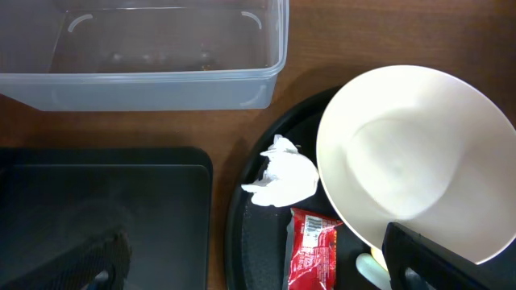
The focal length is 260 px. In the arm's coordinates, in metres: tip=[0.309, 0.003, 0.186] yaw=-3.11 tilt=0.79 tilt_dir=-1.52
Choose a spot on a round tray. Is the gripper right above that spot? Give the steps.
Round tray: pixel (256, 222)
Where the gripper would land: (261, 238)
Gap right in the image ≈ -0.004 m
Gap up in the image ≈ 0.016 m
Image right, in the arm's axes = (cos(yaw), sin(yaw)) = (cos(-3.11), sin(-3.11)) = (-1.000, -0.032)
Image up, in the arm's axes = (-sin(yaw), cos(yaw)) = (0.032, -1.000)
Move = gap right · image right + gap up · image up = -0.004 · (-1.000, -0.032) + 0.016 · (0.032, -1.000) = (0.005, -0.016) m
New position = tip + move = (0.309, 0.003) + (0.005, -0.016) = (0.314, -0.013) m
Distance to move = √(0.005² + (-0.016)²) = 0.017 m
Lined up (within 0.02 m)? 0.017 < 0.02, so yes
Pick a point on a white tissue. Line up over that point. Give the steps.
White tissue: pixel (287, 184)
Where the gripper would land: (261, 238)
Gap right in the image ≈ 0.026 m
Gap up in the image ≈ 0.050 m
Image right, in the arm's axes = (cos(yaw), sin(yaw)) = (cos(-3.11), sin(-3.11)) = (-1.000, -0.032)
Image up, in the arm's axes = (-sin(yaw), cos(yaw)) = (0.032, -1.000)
Move = gap right · image right + gap up · image up = 0.026 · (-1.000, -0.032) + 0.050 · (0.032, -1.000) = (-0.024, -0.051) m
New position = tip + move = (0.309, 0.003) + (-0.024, -0.051) = (0.285, -0.048) m
Distance to move = √((-0.024)² + (-0.051)²) = 0.056 m
Lined up before the move (within 0.02 m)? 0.056 ≥ 0.02, so no
